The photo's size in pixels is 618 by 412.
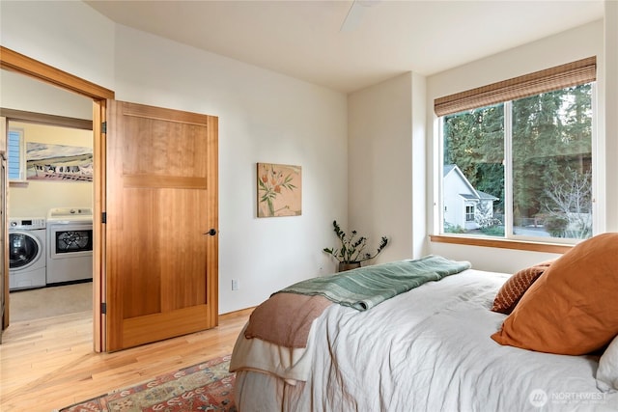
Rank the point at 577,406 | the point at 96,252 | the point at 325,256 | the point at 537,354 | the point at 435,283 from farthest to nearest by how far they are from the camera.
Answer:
1. the point at 325,256
2. the point at 96,252
3. the point at 435,283
4. the point at 537,354
5. the point at 577,406

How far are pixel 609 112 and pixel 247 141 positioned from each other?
2950 millimetres

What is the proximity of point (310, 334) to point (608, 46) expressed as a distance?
2344 mm

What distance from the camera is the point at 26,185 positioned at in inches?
197

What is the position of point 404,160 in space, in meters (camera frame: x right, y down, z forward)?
(1.10, -0.53, 3.84)

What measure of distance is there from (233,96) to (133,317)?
2315mm

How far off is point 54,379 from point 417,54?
4.08m

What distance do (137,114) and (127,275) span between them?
1.36 meters

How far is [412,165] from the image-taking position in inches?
148

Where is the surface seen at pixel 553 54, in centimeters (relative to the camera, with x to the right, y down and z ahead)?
(219, -135, 296)

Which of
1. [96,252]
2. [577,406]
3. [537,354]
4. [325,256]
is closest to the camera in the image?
[577,406]

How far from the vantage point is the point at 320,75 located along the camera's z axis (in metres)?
3.93

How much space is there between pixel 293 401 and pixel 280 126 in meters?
3.03

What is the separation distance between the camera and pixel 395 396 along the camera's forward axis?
3.95 feet

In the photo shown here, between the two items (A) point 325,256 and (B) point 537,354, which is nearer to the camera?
(B) point 537,354

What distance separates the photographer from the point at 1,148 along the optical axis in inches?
118

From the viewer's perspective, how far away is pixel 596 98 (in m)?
2.78

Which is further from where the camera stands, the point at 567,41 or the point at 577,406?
the point at 567,41

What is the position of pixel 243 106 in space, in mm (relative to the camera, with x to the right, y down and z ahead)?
(-705, -1076, 3588)

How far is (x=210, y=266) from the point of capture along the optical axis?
10.5 ft

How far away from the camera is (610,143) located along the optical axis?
193 centimetres

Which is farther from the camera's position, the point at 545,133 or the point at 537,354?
the point at 545,133

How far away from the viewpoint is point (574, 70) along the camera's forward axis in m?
2.84
